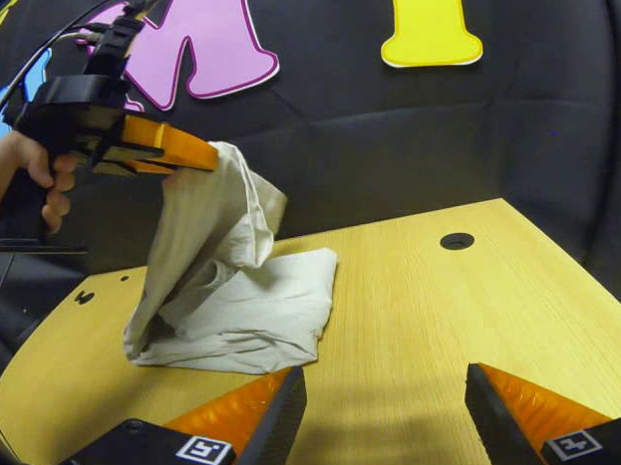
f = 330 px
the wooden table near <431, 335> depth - 0.294 metres
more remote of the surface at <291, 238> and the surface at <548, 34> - The surface at <291, 238>
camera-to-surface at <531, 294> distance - 0.286 metres
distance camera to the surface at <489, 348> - 0.247 metres
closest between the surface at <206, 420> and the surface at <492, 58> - The surface at <206, 420>
